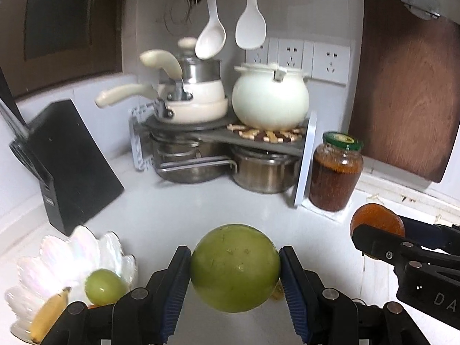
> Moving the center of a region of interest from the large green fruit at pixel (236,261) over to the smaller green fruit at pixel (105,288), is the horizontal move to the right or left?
left
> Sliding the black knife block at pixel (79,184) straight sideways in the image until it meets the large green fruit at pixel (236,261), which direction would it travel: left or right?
right
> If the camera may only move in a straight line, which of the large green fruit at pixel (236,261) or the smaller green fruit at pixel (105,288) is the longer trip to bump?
the smaller green fruit
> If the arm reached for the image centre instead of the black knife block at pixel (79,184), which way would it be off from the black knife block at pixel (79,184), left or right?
right
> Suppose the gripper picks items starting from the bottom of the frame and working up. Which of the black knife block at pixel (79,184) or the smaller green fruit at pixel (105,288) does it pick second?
the black knife block
